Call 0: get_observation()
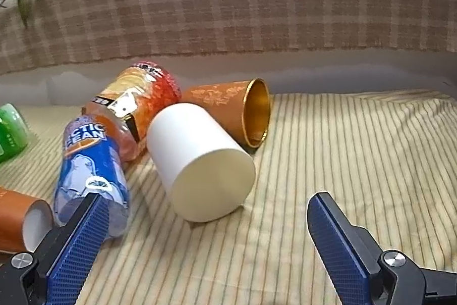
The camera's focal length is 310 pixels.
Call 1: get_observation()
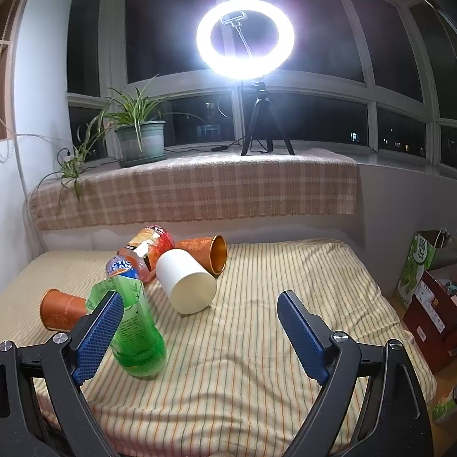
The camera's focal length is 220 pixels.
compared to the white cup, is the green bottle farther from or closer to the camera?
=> closer
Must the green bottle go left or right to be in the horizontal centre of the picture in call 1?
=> right
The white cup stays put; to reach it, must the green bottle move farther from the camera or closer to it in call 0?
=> closer
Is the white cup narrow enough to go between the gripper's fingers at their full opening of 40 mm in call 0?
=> No.
